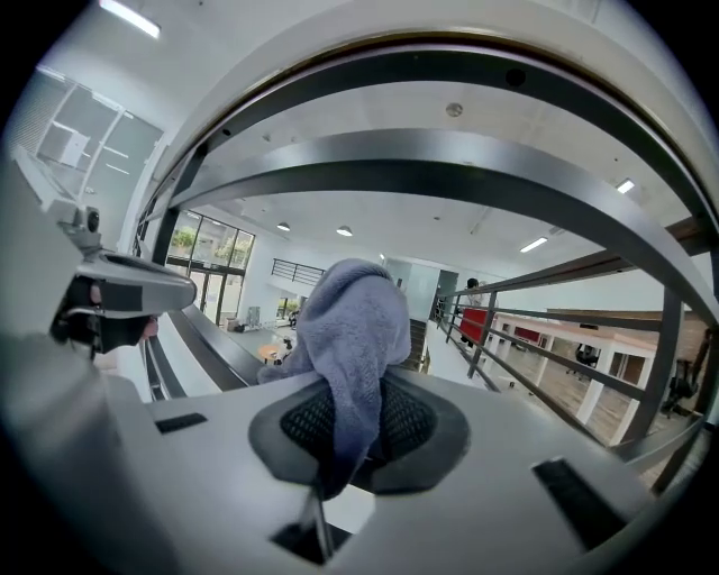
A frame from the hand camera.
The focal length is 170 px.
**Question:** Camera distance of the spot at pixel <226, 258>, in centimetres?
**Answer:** About 639 centimeters.

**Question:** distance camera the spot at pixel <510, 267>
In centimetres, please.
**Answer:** About 489 centimeters.

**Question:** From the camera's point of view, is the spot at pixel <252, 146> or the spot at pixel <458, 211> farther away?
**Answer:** The spot at pixel <458, 211>.

